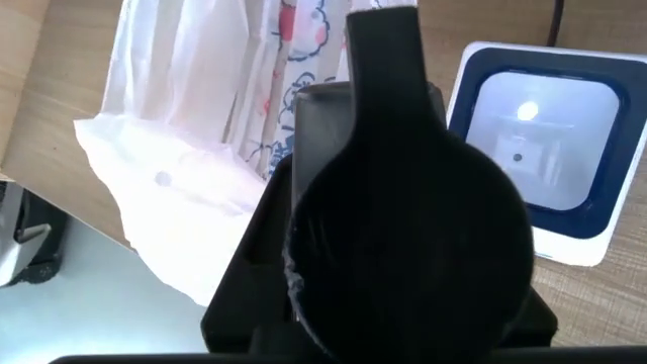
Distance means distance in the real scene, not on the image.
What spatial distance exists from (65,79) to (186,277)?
377 mm

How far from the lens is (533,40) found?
9.28 inches

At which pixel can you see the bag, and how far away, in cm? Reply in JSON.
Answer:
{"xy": [182, 142], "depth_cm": 25.7}

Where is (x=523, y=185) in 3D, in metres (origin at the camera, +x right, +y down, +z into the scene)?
(0.106, 0.002, 0.175)

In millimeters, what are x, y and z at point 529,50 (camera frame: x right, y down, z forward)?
(110, -70, 175)

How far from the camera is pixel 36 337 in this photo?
151.7cm

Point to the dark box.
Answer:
(315, 127)

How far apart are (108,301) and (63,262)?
35.3 centimetres

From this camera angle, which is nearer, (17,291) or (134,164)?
(134,164)

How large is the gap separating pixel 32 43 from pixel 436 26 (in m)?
0.564

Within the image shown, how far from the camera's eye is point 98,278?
1433mm

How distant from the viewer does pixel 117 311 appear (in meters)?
1.368

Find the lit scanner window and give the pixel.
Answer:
[540, 127]

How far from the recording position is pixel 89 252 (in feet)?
4.835

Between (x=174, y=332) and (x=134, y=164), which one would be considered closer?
(x=134, y=164)

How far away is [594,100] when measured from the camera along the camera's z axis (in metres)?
0.162

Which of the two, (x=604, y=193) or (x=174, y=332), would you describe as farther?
(x=174, y=332)

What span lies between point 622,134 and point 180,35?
1.049 feet

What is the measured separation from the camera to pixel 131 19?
0.879 ft

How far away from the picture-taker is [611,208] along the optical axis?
0.523 feet
